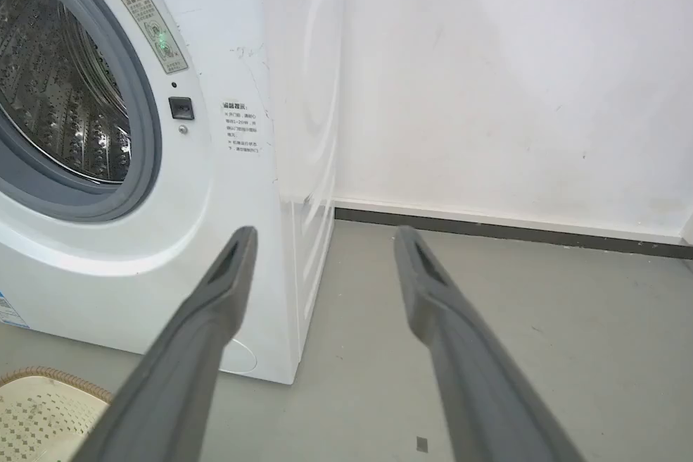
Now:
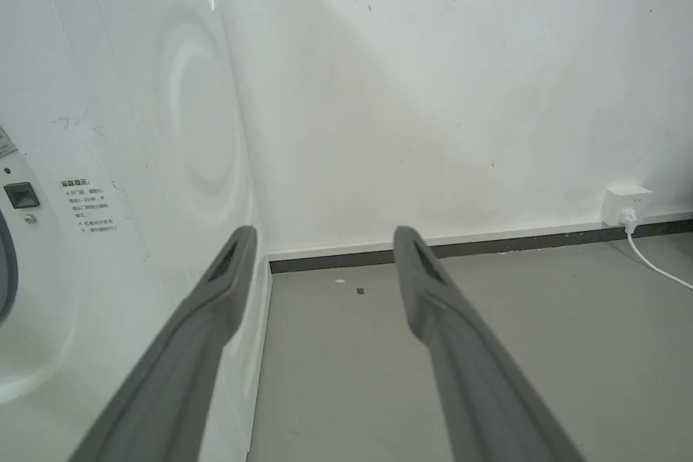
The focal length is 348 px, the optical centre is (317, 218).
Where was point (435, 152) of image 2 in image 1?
[526, 131]
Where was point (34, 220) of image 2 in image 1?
[186, 131]
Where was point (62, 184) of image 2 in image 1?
[224, 105]
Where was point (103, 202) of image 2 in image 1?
[253, 127]
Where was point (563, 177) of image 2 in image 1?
[655, 183]
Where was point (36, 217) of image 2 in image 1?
[189, 129]
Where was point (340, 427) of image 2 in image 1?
[379, 363]
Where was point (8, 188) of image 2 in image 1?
[171, 100]
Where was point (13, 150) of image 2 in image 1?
[184, 68]
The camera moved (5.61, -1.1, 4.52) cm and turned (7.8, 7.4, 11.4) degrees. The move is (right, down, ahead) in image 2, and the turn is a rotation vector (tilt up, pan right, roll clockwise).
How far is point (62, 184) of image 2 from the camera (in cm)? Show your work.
Match in image 1: (224, 105)
Lens distortion: small
Without the rotation = (224, 105) rotated by (-7.8, -7.4, -11.4) degrees = (161, 176)
Disparity in x = 161 - 62 = 99 px
Pixels from centre = 161 - 317 = -156 px
Depth = (focal length × move right - pixels from centre × move ahead) / disparity = (348 × 5.61 - (-156) × 4.52) / 99 = (1952.28 - (-705.12)) / 99 = 2657.4 / 99 = 26.8 cm
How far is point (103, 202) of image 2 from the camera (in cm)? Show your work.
Match in image 1: (253, 127)
Lens distortion: small
Without the rotation = (253, 127) rotated by (-7.8, -7.4, -11.4) degrees = (195, 193)
Disparity in x = 195 - 103 = 92 px
Pixels from centre = 195 - 317 = -122 px
Depth = (focal length × move right - pixels from centre × move ahead) / disparity = (348 × 5.61 - (-122) × 4.52) / 92 = (1952.28 - (-551.44)) / 92 = 2503.72 / 92 = 27.2 cm
